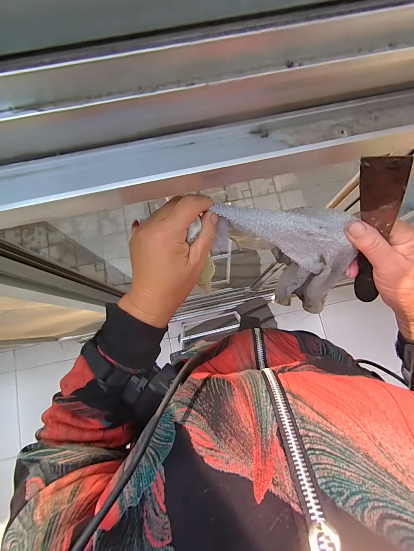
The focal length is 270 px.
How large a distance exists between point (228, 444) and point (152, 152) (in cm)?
22.5

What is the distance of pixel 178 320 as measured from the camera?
1.897 metres

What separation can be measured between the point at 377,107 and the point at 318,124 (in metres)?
0.053

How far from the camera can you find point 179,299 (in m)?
0.261

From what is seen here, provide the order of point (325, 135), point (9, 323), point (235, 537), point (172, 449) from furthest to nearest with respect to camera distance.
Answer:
point (9, 323) → point (325, 135) → point (172, 449) → point (235, 537)

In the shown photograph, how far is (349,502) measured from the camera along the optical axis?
136 millimetres

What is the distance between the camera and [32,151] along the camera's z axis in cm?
20.4

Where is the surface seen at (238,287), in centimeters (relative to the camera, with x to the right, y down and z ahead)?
(23.6, 8.9, 200.1)

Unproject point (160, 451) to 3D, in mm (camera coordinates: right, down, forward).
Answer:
(-33, 127, 191)

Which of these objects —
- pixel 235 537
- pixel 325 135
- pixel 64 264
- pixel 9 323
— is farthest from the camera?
pixel 64 264

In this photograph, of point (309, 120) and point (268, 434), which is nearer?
point (268, 434)

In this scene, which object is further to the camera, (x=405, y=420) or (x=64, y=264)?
(x=64, y=264)

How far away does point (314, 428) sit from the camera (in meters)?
0.174

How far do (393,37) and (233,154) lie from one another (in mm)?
124

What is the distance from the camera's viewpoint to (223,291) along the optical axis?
1.966m

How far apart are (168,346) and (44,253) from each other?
55.85 inches

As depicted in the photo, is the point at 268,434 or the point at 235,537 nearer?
the point at 235,537

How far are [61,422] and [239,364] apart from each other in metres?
0.185

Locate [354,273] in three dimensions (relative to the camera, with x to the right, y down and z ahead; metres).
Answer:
(0.162, -0.002, 0.292)

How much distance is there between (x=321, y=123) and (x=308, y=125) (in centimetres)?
1.1

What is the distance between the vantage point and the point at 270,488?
5.85 inches

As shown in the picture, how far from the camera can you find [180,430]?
204 millimetres

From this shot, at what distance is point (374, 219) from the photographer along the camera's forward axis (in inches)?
9.90
